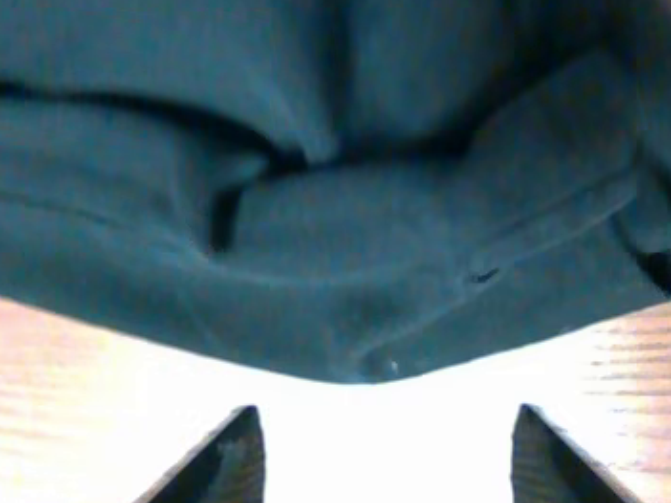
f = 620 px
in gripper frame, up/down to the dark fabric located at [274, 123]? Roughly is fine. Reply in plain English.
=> Roughly 22 mm up.
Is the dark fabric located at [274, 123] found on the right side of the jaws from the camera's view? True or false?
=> False.
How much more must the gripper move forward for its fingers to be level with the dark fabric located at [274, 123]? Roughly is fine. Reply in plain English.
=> I'd say 109 mm.
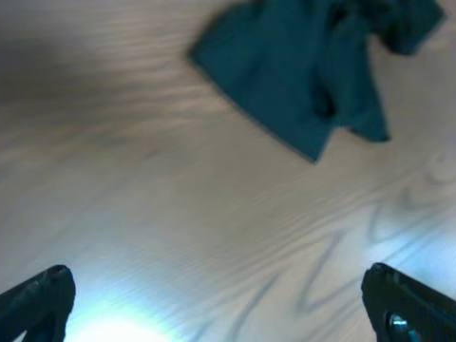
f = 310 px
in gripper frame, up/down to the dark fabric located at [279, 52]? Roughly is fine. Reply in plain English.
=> Roughly 40 mm up.
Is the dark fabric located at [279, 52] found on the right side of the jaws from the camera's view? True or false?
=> True.
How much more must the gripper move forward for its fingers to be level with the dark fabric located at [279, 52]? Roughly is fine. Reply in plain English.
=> I'd say 301 mm.
